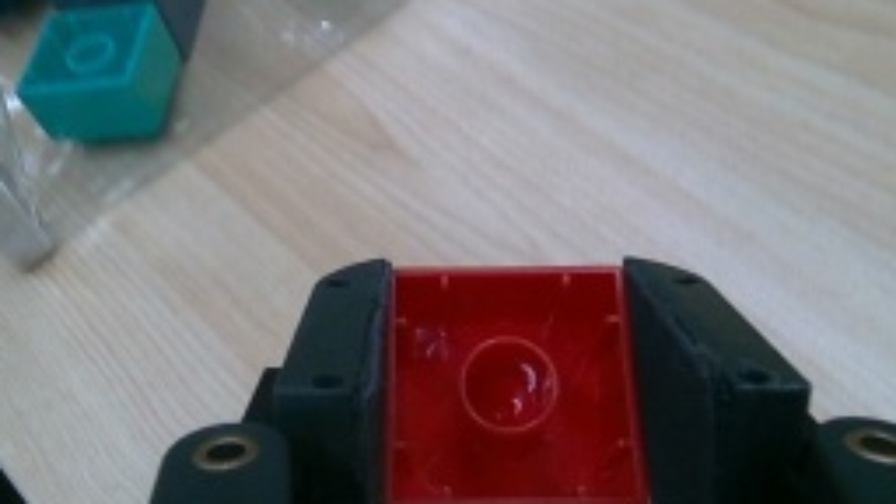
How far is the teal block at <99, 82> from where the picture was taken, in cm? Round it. approx. 20 cm
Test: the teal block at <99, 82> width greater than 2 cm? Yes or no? yes
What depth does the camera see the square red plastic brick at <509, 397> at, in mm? approx. 105 mm
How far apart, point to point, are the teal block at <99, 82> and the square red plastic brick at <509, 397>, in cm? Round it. approx. 15 cm
